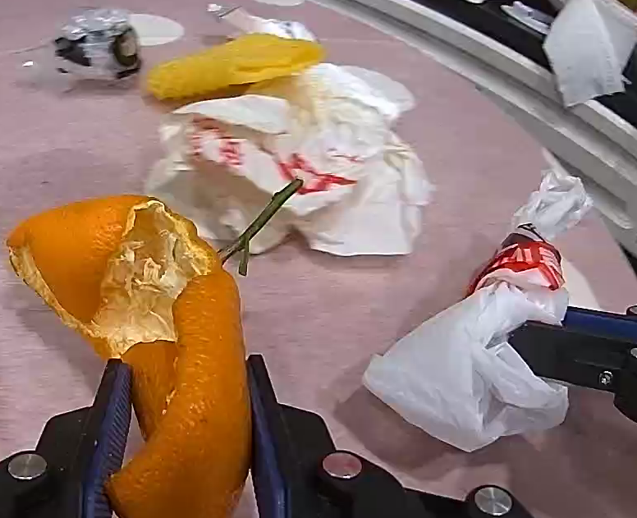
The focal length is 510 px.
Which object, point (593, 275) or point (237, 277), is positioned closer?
point (237, 277)

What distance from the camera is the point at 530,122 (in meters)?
0.603

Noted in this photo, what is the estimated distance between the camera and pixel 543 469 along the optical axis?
18.6cm

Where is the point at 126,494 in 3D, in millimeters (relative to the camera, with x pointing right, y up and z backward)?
(-31, -42, -77)

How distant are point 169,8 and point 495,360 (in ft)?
1.299

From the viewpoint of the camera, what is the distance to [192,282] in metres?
0.125

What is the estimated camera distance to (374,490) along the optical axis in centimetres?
7.7

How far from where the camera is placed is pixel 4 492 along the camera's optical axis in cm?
6.2

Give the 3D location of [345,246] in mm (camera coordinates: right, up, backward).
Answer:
(12, 5, -223)

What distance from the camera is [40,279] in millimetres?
127

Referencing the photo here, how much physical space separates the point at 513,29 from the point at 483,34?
1.68 inches

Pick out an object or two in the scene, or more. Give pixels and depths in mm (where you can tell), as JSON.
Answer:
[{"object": "white cabinet", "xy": [515, 80], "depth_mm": 587}, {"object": "small clear wrapper", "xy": [97, 43]}, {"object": "orange peel", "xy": [154, 302], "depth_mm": 122}]

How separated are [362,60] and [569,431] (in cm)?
32.7

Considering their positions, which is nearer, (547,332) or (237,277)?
(547,332)

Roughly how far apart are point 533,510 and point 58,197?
0.812 feet

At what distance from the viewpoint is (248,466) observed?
0.317 ft

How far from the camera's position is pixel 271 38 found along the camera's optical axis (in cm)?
29.7

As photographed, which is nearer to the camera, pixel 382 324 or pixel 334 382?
pixel 334 382
